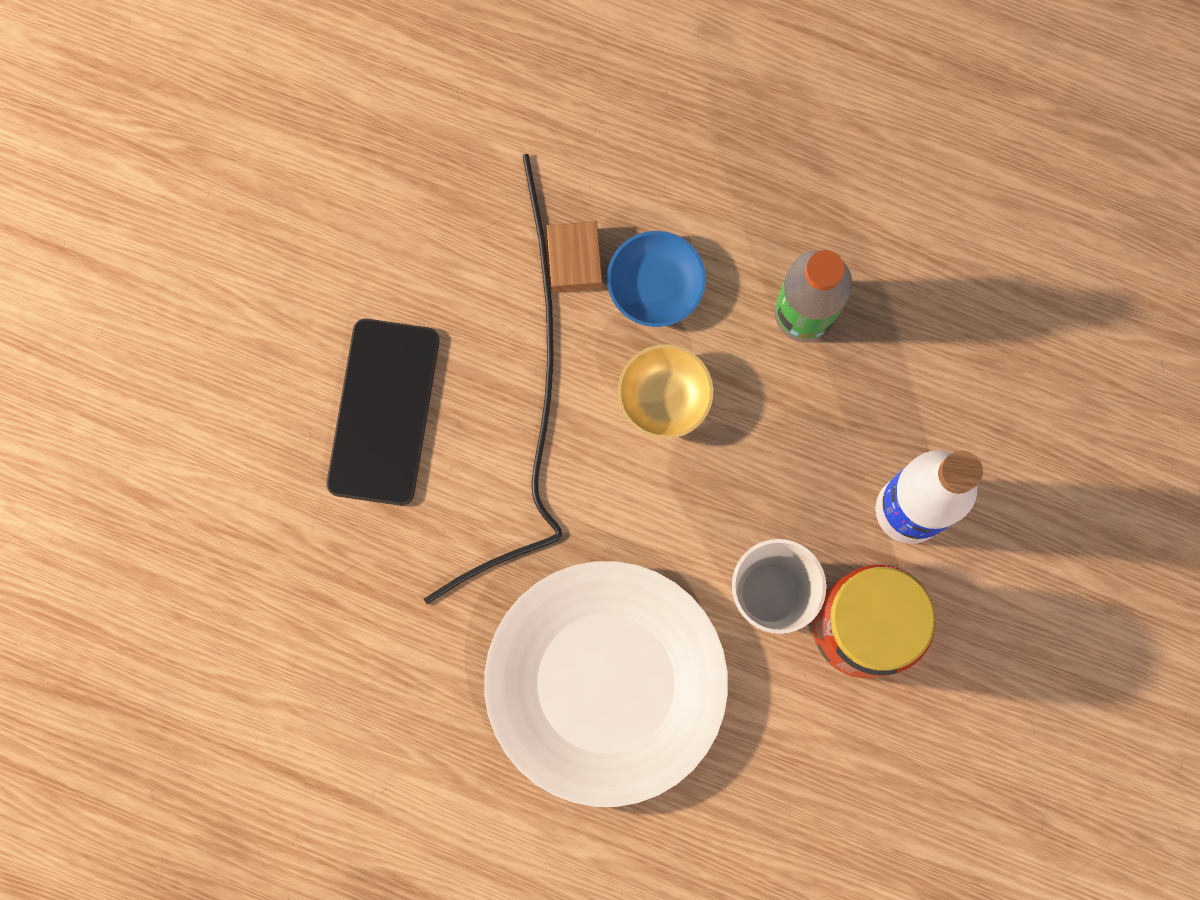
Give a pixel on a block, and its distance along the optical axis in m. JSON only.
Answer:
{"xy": [574, 257], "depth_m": 1.532}

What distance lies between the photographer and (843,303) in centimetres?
144.0

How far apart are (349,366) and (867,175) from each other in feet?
1.613

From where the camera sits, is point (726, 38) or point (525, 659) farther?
point (726, 38)

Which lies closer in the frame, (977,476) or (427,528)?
(977,476)

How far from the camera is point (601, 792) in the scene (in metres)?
1.463

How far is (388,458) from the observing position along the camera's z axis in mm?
1520

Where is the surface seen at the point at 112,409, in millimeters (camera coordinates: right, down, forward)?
(-429, -36, 1538)

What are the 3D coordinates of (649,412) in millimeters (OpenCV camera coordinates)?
(43, -33, 1529)

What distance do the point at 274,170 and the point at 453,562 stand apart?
39.0 centimetres

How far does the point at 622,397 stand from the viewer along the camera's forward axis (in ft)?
4.956

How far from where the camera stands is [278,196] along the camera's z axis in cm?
156.7

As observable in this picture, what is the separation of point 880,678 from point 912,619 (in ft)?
0.400

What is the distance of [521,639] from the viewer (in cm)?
149.0

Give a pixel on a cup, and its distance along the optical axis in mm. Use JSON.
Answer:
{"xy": [779, 586], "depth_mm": 1505}

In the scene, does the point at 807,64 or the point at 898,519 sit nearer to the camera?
the point at 898,519

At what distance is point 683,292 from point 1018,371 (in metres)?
0.302

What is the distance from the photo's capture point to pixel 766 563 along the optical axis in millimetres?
1498

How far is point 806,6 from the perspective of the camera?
1.592 metres
